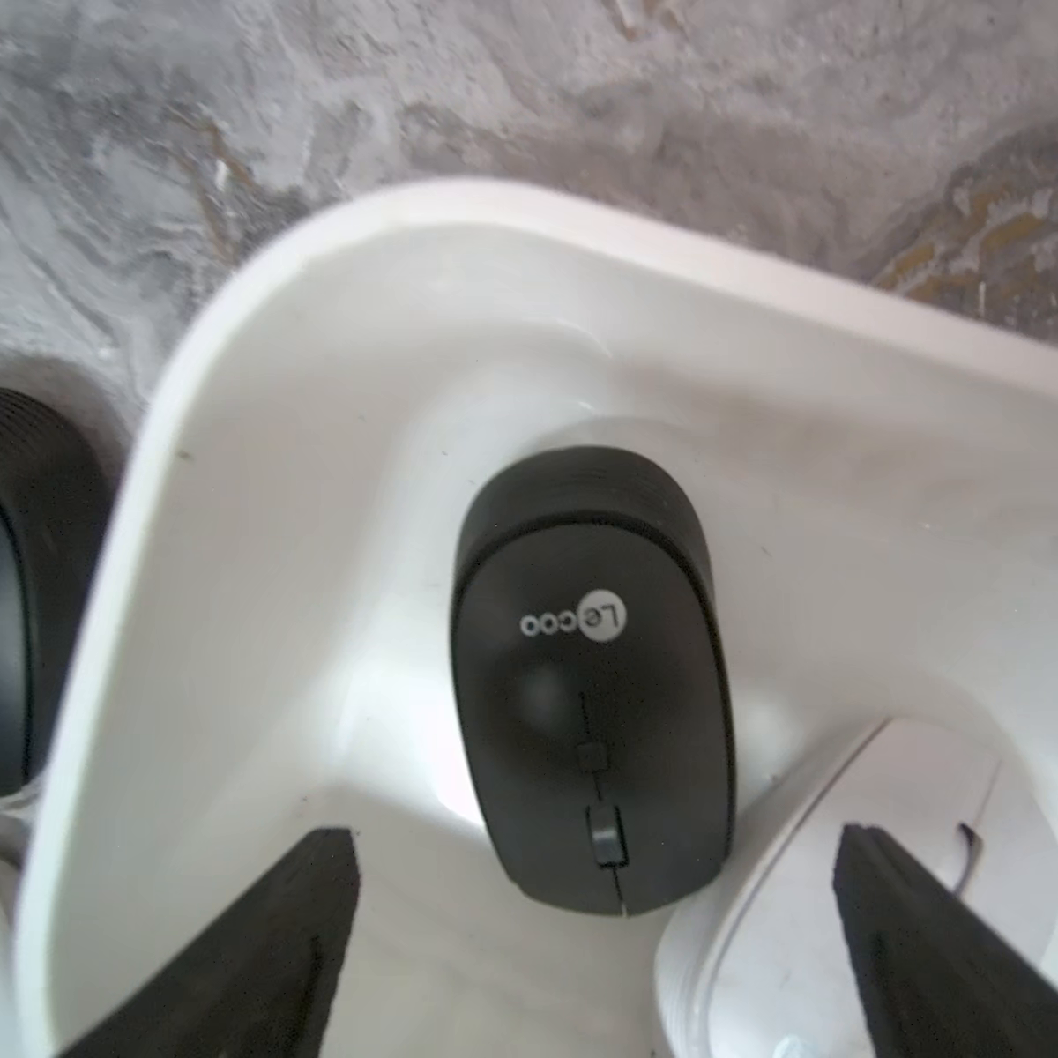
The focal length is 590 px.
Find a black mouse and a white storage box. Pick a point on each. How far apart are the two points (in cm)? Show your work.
Black mouse: pixel (591, 681), depth ≈ 11.5 cm
White storage box: pixel (1025, 548), depth ≈ 13.8 cm
Difference across the image ≈ 10.4 cm
Depth difference = 13.8 - 11.5 = 2.3 cm
Distance = sqrt(difference across the image^2 + depth difference^2) = sqrt(10.4^2 + 2.3^2) = 10.7 cm
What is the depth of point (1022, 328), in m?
0.14
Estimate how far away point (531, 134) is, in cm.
14.7
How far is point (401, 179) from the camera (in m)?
0.15
